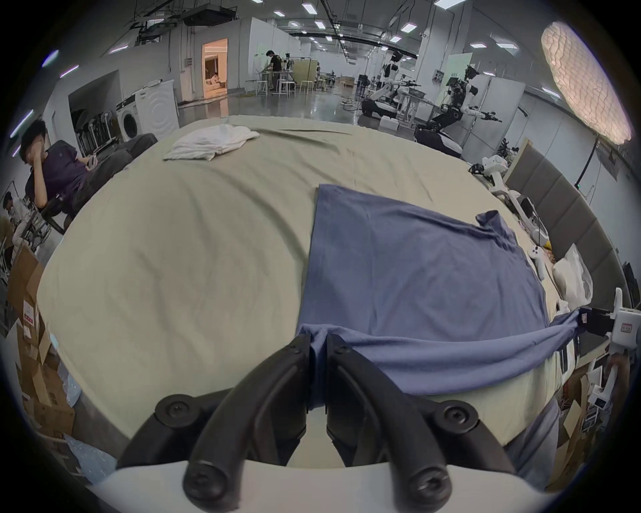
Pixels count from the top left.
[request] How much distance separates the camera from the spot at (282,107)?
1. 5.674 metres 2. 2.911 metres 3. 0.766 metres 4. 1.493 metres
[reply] 2.
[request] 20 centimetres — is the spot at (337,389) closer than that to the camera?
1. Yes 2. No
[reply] 1.
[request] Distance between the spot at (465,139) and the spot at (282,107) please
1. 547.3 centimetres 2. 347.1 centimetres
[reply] 2.
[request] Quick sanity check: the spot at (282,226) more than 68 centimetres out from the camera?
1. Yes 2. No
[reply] 2.
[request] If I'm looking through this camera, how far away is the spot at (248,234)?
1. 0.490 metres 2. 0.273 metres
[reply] 2.
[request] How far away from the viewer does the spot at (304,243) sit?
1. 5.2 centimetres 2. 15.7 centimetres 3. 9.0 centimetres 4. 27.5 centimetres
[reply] 4.
